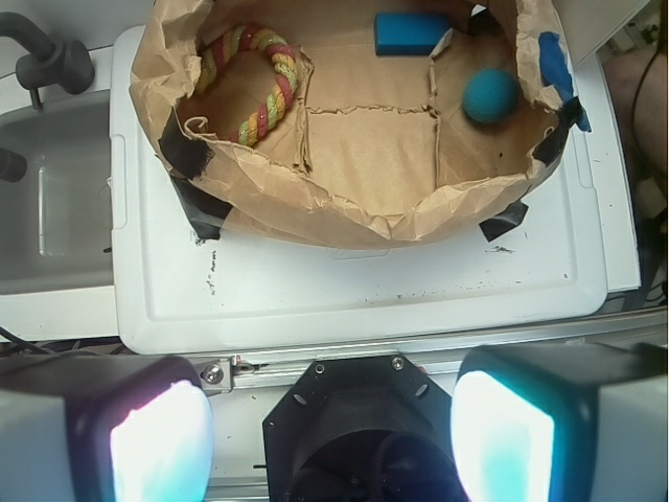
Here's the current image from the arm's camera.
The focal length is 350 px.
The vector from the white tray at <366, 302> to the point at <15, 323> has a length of 12.2 inches.
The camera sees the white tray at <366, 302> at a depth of 10.6 inches.
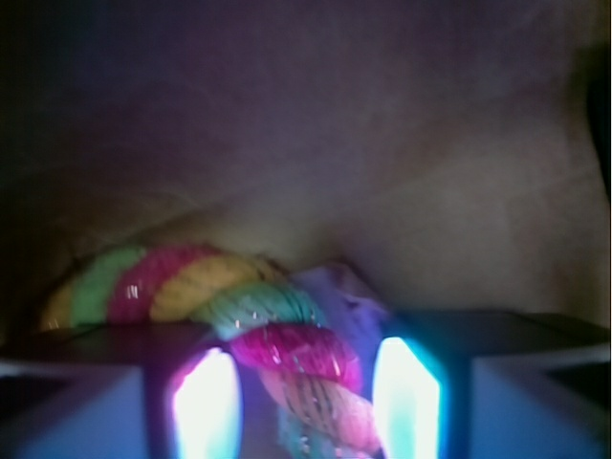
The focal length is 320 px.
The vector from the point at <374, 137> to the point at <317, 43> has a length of 0.9 inches.
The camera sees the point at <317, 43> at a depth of 2.5 inches.
